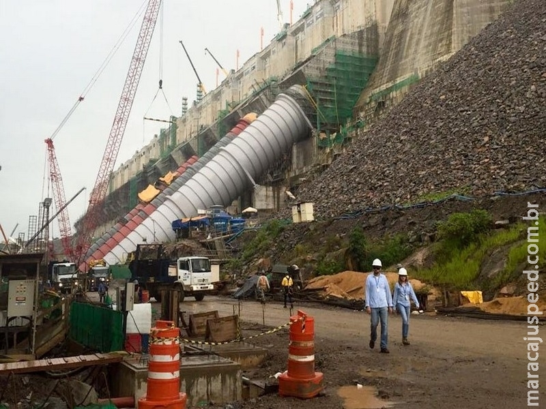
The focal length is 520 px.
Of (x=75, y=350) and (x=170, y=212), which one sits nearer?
(x=75, y=350)

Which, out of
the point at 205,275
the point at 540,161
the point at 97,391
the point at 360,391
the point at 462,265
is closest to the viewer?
the point at 360,391

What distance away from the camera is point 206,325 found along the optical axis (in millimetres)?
10188

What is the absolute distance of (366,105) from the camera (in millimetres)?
46844

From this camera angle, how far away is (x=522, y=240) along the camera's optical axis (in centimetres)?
1595

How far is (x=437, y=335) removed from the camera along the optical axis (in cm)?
1086

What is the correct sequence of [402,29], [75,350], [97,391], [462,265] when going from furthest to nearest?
[402,29] → [462,265] → [75,350] → [97,391]

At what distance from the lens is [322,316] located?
15.6 meters

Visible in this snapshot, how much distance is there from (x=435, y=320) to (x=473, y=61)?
24333mm

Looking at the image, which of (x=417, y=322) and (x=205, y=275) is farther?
(x=205, y=275)

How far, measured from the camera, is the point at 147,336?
872cm

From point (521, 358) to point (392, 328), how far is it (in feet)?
15.5

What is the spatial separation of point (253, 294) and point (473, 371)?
57.2 feet

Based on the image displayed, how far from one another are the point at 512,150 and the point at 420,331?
14222 millimetres

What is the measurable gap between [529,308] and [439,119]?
18652 mm

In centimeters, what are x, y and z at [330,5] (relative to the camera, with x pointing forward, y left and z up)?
(5606, -617, 2137)

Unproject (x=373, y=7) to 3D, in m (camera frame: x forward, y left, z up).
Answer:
(51.47, -9.89, 19.42)

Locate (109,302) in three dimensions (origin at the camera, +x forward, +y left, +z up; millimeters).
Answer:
(14352, 4479, -2684)

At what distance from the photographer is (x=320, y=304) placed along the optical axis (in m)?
19.1

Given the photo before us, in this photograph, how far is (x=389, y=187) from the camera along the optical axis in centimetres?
2714

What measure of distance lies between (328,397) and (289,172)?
44772 mm

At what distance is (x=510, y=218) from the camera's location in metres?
18.1

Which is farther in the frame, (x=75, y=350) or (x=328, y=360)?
(x=75, y=350)
